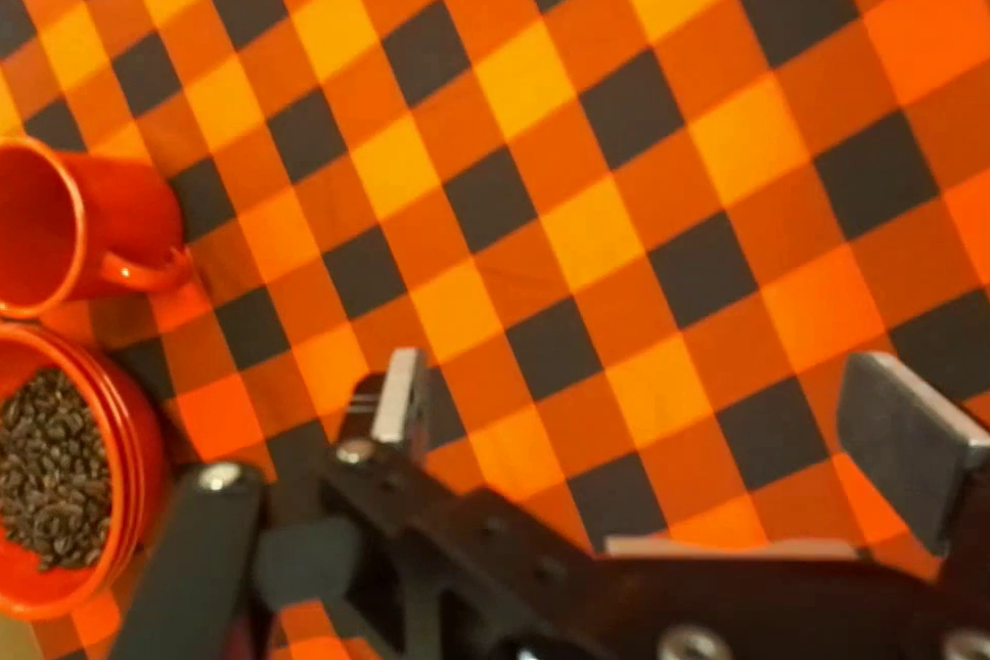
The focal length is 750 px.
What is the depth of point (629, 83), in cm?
35.5
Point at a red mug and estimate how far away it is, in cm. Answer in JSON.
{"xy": [44, 249], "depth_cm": 43.3}
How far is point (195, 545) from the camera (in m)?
0.095
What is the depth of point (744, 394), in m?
0.353
